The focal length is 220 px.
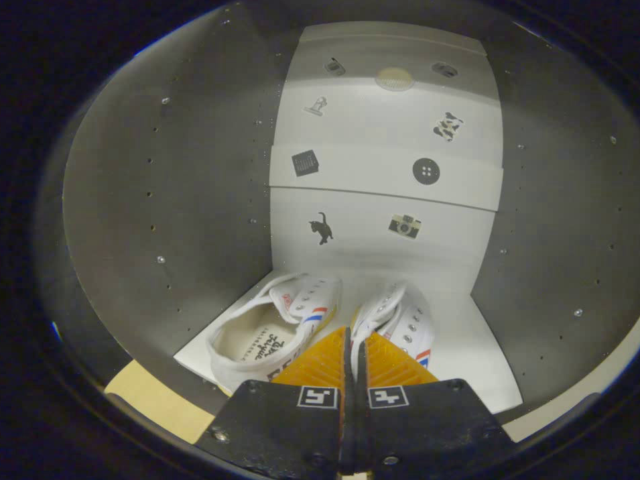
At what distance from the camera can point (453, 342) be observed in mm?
202

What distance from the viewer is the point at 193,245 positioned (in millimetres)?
201

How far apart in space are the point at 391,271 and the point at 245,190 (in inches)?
10.04

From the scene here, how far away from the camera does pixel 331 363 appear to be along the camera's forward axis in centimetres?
9.8

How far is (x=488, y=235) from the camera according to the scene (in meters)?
0.264

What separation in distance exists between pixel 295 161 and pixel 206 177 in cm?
14.9

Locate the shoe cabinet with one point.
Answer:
(116, 200)

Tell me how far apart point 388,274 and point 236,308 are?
23.3 centimetres

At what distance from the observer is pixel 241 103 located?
0.213 m

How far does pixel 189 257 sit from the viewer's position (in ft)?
0.647

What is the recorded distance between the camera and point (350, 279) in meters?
0.349

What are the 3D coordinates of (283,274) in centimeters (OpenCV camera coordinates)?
(-6.5, 6.7, 37.1)

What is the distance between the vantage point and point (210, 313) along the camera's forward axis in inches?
8.90

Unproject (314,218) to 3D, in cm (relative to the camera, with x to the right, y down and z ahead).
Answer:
(-0.9, -3.7, 33.2)

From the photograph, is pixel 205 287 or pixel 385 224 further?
pixel 385 224

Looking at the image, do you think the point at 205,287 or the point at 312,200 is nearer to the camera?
the point at 205,287

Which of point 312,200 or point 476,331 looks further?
point 312,200

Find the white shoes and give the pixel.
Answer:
[277, 327]

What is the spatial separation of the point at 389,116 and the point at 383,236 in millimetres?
206
